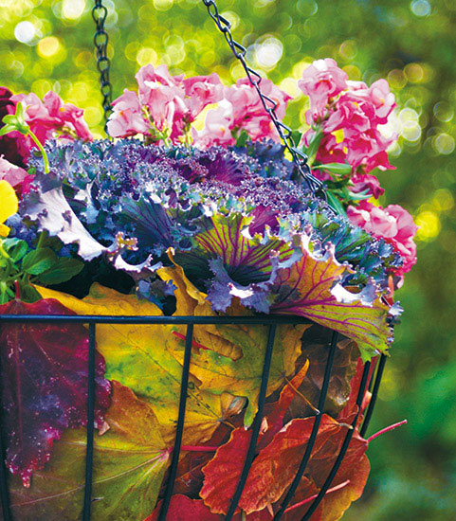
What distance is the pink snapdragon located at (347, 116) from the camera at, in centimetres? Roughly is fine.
78 cm
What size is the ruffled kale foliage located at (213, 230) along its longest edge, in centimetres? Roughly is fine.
25 cm
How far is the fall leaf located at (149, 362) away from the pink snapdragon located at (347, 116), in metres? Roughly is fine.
0.34 m
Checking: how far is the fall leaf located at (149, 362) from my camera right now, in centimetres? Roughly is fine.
55 cm
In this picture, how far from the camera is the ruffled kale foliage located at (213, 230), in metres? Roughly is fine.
0.55 m
